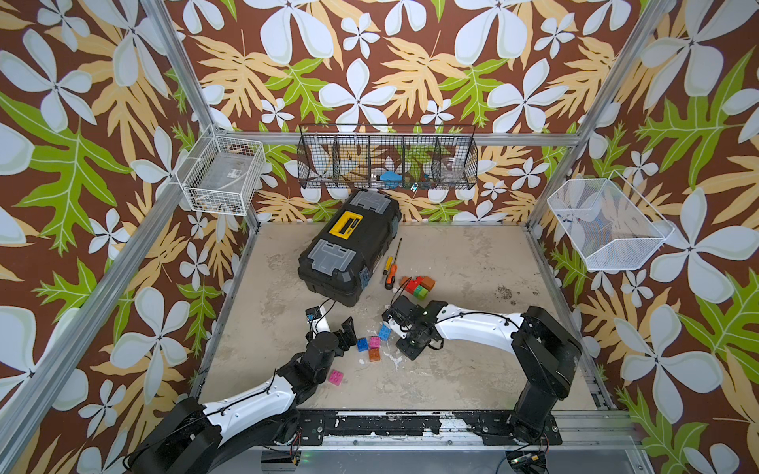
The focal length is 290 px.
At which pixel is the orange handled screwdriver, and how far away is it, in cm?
(392, 272), 106.0 cm
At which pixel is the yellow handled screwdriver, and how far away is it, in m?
(389, 261), 1.092 m
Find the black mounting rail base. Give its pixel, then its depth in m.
(316, 428), 0.755 m
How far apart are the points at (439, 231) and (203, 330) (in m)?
0.924
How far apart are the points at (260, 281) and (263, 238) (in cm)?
21.7
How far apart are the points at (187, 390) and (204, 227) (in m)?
0.489
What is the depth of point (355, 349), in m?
0.887
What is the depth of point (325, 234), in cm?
95.7
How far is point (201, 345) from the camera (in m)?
0.903
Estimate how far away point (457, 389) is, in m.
0.826
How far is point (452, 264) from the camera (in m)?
1.097
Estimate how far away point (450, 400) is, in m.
0.808
